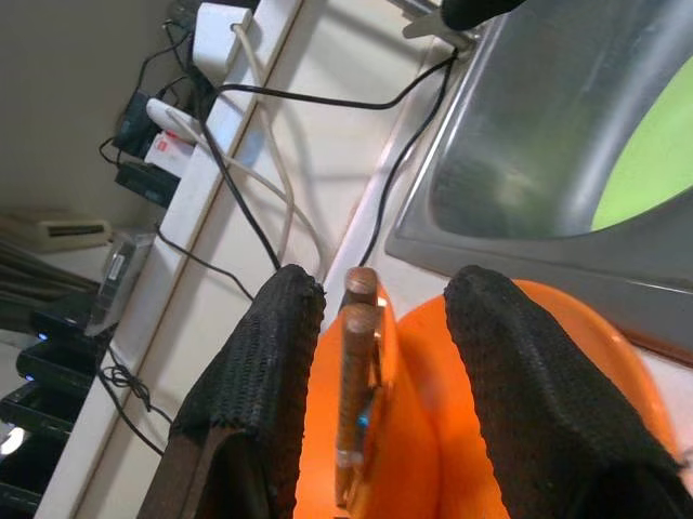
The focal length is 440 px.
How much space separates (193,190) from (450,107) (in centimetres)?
30.4

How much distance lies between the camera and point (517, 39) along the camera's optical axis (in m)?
0.459

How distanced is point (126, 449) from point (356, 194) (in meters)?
0.433

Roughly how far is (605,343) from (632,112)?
420mm

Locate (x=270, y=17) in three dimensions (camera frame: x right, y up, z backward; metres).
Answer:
(-0.093, 0.281, -0.491)

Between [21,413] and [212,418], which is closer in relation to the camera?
[212,418]

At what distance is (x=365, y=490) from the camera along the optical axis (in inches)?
6.08

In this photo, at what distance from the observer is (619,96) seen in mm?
463

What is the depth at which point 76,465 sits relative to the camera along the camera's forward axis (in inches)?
20.67

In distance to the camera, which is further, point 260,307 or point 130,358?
point 130,358

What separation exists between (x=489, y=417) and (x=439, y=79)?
0.528 metres

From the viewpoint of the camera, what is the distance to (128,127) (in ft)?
1.776

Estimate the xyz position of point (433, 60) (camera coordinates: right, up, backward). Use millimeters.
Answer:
(101, 255, -541)

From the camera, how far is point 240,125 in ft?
1.656

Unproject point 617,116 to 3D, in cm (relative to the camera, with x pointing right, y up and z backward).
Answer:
(28.1, 15.8, -46.1)

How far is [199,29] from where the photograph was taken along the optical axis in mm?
462

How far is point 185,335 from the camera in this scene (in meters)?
0.543

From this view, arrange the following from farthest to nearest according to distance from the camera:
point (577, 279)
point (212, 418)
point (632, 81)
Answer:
1. point (632, 81)
2. point (577, 279)
3. point (212, 418)

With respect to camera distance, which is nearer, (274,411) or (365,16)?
(274,411)

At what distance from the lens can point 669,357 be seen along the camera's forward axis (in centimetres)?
12.3

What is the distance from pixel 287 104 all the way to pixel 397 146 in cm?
14.6

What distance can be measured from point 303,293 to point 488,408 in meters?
0.042

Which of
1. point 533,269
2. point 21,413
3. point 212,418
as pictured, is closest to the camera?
point 212,418
